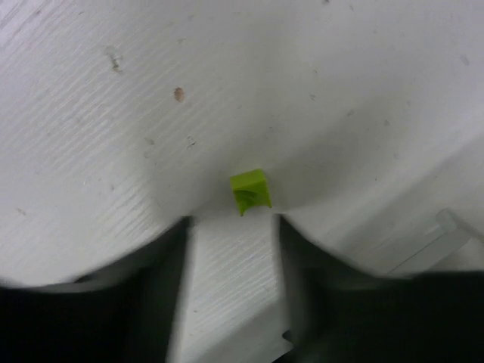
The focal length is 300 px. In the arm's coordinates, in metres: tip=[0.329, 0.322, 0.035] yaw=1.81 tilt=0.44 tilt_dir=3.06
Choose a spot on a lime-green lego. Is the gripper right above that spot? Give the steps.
Lime-green lego: pixel (249, 185)
Where the gripper would land: (231, 215)
Error right in the picture ≈ 0.009 m
Error up in the picture ≈ 0.020 m
Picture right, in the arm's axes = (cos(yaw), sin(yaw)) = (cos(1.81), sin(1.81)) = (-0.237, 0.972)
Picture up, in the arm's axes = (-sin(yaw), cos(yaw)) = (-0.972, -0.237)
Move = error right × picture right + error up × picture up = 0.009 × (-0.237, 0.972) + 0.020 × (-0.972, -0.237) = (-0.022, 0.004) m
New position = tip + move = (0.329, 0.322) + (-0.022, 0.004) = (0.307, 0.326) m
Length of the move = √((-0.022)² + 0.004²) = 0.022 m
Lined up (within 0.02 m)? 0.022 ≥ 0.02, so no
